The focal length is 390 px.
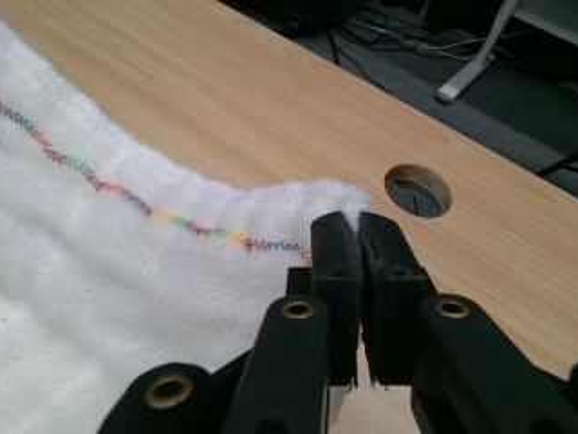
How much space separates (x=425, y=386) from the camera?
0.223 feet

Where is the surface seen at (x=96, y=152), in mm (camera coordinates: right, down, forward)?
(-87, -29, 185)

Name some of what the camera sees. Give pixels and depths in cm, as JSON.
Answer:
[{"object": "coloured stitching", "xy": [116, 192], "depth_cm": 17.6}, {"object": "table", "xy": [524, 252], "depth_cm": 24.9}, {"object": "cloth", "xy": [73, 263], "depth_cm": 17.5}]

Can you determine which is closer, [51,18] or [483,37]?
[51,18]

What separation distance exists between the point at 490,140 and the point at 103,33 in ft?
4.602

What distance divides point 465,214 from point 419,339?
220 mm

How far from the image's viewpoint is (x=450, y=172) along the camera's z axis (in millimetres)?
285

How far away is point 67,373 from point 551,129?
5.943ft

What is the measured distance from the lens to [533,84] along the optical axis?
1692 mm

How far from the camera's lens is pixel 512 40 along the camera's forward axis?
1721 millimetres

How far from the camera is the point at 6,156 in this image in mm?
186

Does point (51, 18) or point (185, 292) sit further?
point (51, 18)

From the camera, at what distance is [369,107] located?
1.051 feet

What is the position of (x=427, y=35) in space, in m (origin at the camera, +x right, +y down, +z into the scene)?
(0.648, -0.851, 1.787)

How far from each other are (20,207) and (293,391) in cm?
17.9

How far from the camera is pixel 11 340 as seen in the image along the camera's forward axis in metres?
0.173

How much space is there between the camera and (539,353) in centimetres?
20.7
